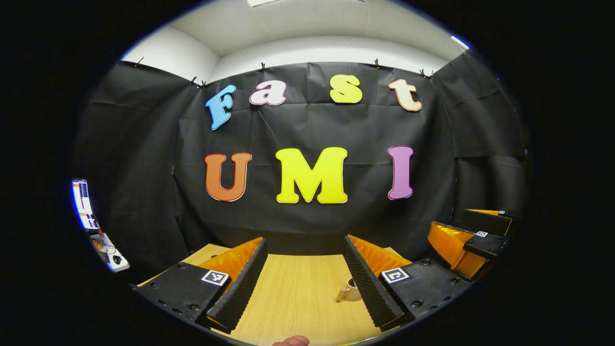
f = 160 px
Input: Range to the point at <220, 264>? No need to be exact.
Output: The point at <220, 264> sits 81 millimeters from the camera.
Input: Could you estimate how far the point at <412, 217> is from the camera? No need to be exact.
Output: The point at <412, 217> sits 577 millimeters from the camera.
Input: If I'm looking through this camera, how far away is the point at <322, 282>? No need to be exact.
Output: Looking through the camera, the point at <322, 282> is about 436 millimeters away.
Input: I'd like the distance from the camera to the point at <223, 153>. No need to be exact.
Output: The distance from the camera to the point at <223, 153> is 614 millimeters.
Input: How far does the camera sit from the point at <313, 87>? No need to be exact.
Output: Relative to the camera, the point at <313, 87> sits at a depth of 594 millimeters.
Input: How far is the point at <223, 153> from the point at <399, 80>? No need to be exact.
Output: The estimated distance from the point at <399, 80> to the point at <223, 153> is 960 millimeters.
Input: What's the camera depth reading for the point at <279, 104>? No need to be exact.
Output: The image puts the point at <279, 104> at a depth of 600 millimeters.
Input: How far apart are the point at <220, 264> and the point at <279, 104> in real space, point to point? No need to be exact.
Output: The point at <220, 264> and the point at <279, 104> sit about 673 millimeters from each other.
